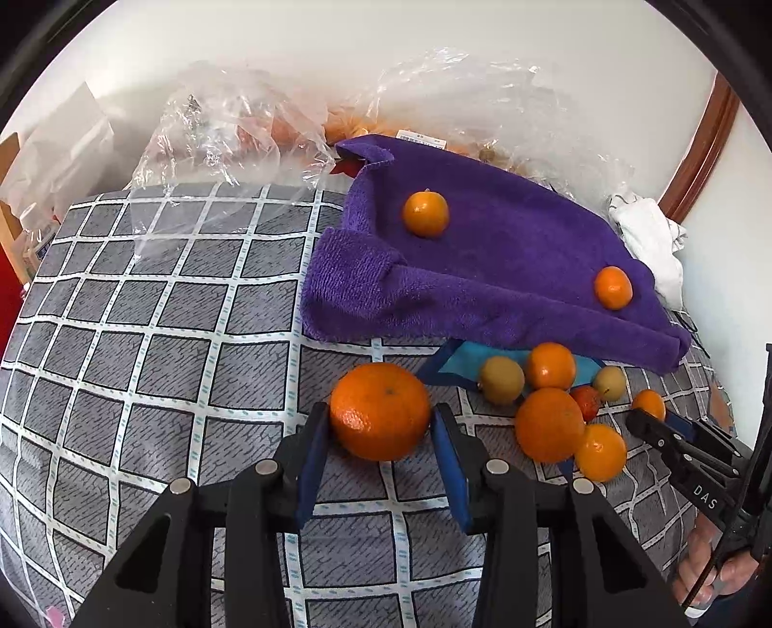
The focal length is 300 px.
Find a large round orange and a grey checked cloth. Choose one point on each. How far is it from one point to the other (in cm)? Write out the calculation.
Large round orange: pixel (380, 411), depth ~ 10.3 cm
Grey checked cloth: pixel (144, 338), depth ~ 12.1 cm
Gap in the image plane ~ 12.9 cm
Depth gap = 12.1 - 10.3 = 1.8 cm
Straight-line distance = sqrt(gap in the image plane**2 + depth gap**2) = sqrt(12.9**2 + 1.8**2) = 13.0 cm
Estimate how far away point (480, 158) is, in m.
0.320
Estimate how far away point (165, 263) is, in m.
0.152
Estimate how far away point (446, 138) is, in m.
0.294
